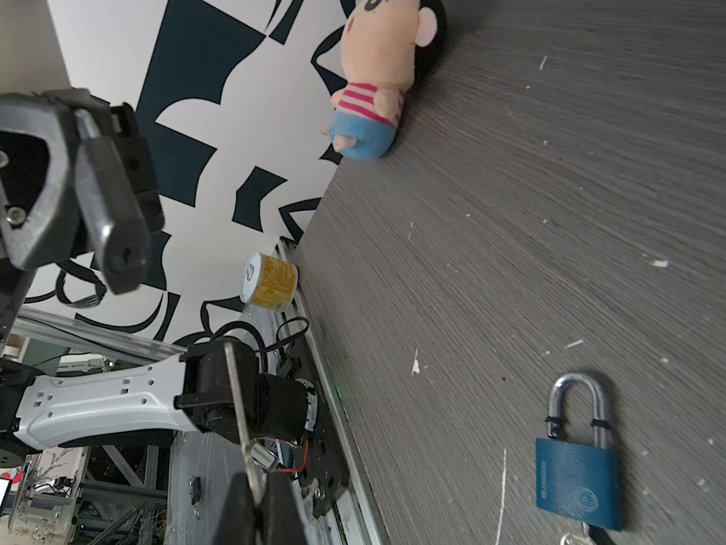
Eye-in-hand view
> Tell me how far into the scene the spot at (x=39, y=451) sits, measured from the camera.
39.4 cm
> Tell me the distance from the viewpoint to the spot at (x=702, y=92).
27.2 cm
> How far does the camera sit from the spot at (x=106, y=426)?
39.5 cm
> Distance of the spot at (x=671, y=522) from the lens?
23.3 cm
> Measured from the camera, is the spot at (x=188, y=246) farther than the spot at (x=505, y=86)?
Yes
> Any idea how far the spot at (x=671, y=522) is from the spot at (x=520, y=112)?
26.3 cm
